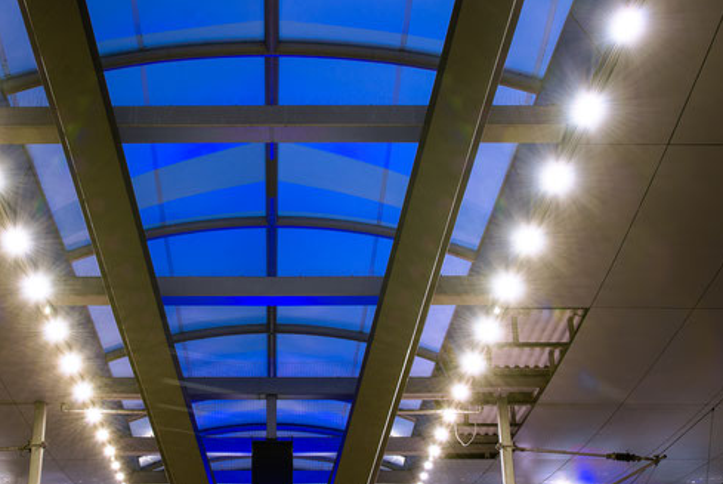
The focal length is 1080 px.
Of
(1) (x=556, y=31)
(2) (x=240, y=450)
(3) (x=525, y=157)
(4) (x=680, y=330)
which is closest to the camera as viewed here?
(1) (x=556, y=31)

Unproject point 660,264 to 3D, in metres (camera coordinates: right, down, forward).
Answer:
(4.44, 0.33, 16.59)

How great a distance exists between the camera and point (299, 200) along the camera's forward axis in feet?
57.2

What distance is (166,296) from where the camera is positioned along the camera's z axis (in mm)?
17940

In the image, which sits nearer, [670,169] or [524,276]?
[670,169]

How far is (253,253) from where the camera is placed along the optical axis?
62.8 ft

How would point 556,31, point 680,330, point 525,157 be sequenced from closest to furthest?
point 556,31 < point 525,157 < point 680,330

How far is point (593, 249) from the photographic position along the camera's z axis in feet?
53.2

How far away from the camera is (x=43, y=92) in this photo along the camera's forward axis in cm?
1359

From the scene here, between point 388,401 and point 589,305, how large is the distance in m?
4.66

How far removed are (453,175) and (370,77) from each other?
5.93ft

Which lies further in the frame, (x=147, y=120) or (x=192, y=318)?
(x=192, y=318)

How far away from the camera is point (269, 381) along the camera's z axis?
23.4 meters

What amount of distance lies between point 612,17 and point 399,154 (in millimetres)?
4948

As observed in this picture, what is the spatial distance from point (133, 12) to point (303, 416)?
53.5ft

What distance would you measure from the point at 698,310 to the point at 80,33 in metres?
11.5

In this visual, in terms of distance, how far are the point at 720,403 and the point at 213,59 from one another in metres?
13.9

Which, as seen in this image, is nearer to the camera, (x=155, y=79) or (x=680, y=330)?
(x=155, y=79)

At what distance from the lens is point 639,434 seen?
25.0 meters

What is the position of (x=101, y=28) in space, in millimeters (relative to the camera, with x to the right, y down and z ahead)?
(-3179, -2601, 12944)

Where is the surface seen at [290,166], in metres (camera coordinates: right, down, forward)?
(-1.10, -1.16, 16.56)

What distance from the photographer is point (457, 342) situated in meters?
20.7

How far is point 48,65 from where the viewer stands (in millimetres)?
11550
